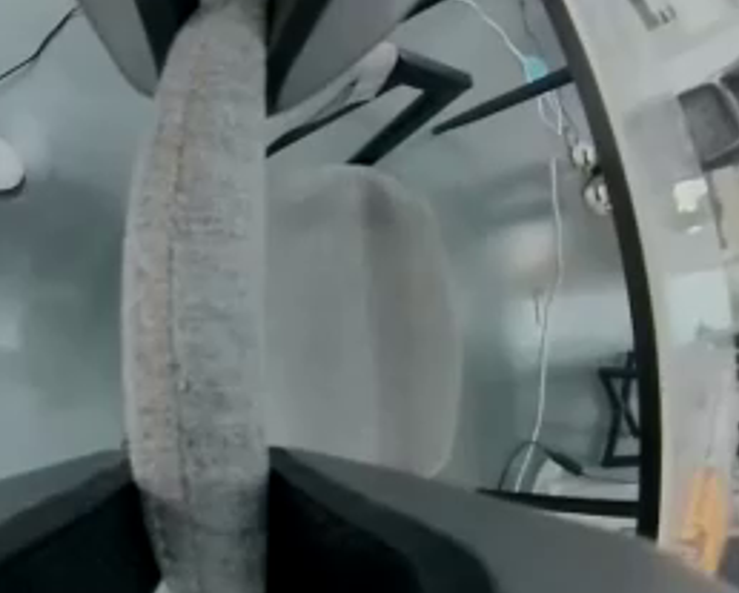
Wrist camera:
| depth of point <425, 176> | 146.2 centimeters |
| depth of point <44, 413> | 62.3 centimeters |
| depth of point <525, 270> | 179.2 centimeters |
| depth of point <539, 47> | 234.8 centimeters |
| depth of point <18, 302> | 60.5 centimeters |
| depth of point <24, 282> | 61.4 centimeters |
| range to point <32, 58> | 62.8 centimeters |
